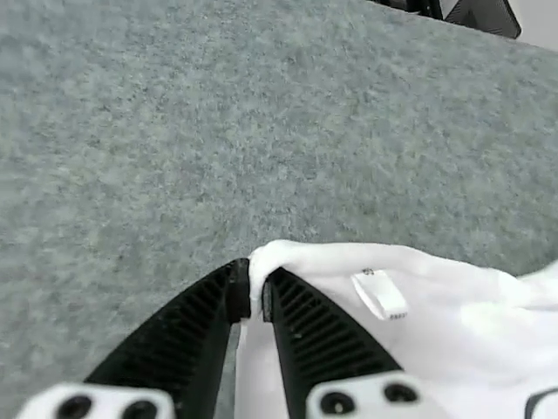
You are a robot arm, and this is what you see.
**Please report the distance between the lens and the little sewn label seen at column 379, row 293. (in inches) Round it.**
6 inches.

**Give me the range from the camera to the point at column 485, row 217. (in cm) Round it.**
20 centimetres.

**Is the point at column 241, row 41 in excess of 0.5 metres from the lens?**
No.

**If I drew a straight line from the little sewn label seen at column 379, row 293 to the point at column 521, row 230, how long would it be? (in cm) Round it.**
10 centimetres.

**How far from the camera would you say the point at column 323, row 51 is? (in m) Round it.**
0.24 metres.

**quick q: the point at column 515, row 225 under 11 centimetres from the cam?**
No.

